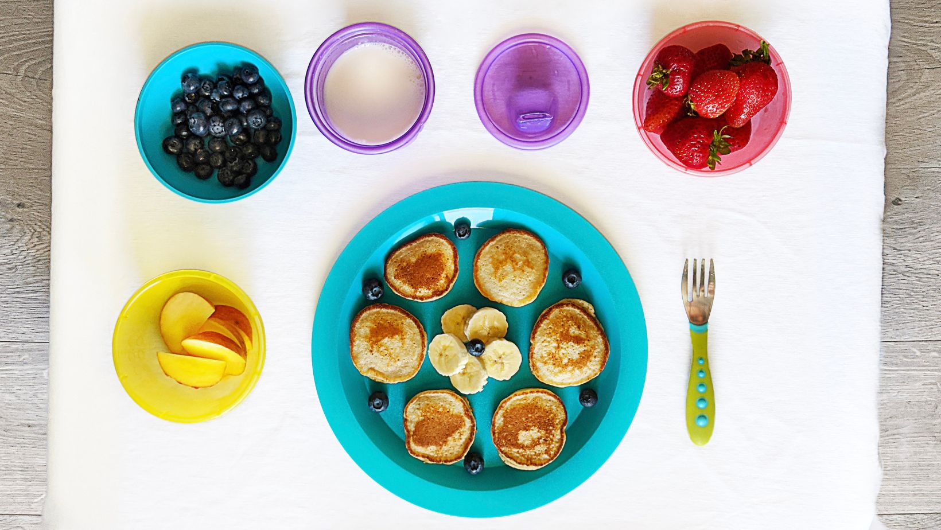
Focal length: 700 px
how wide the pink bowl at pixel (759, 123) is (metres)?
Looks like 0.118 m.

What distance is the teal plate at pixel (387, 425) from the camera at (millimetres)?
About 551 mm.

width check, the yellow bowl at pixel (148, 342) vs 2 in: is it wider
yes

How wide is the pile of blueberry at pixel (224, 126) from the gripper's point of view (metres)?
0.083 m, roughly.

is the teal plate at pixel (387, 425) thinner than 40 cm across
yes

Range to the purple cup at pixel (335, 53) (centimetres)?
Depth: 52.3 cm.

